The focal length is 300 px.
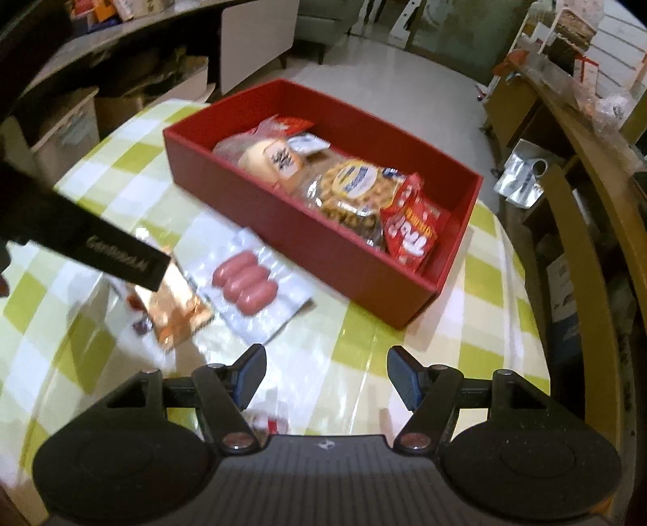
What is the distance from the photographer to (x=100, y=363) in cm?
18.3

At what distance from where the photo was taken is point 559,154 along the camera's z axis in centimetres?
70.9

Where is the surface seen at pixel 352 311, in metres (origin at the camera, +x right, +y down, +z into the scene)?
(0.022, 0.025, 0.247)

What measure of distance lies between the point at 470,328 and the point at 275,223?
198mm

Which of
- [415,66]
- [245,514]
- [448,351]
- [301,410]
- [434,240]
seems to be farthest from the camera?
[415,66]

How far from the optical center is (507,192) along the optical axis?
2.101ft

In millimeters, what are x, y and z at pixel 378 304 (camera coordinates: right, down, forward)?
(41, 18, 233)

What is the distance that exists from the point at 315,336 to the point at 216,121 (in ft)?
0.806

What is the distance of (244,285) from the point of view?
9.00 inches

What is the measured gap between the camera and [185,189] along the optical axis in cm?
28.0

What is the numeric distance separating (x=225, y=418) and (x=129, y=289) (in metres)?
0.199

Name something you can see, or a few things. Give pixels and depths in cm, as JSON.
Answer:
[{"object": "red bag", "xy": [417, 231], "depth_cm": 26.6}, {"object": "orange wrapper", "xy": [174, 300], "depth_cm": 21.3}, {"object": "red box", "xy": [283, 211], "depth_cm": 21.6}]

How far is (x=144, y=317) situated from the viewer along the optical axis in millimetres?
208

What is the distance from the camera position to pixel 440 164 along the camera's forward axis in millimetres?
297

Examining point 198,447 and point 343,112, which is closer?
point 198,447

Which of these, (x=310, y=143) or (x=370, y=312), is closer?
(x=370, y=312)

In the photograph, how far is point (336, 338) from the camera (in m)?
0.233

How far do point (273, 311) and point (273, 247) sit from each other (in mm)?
62
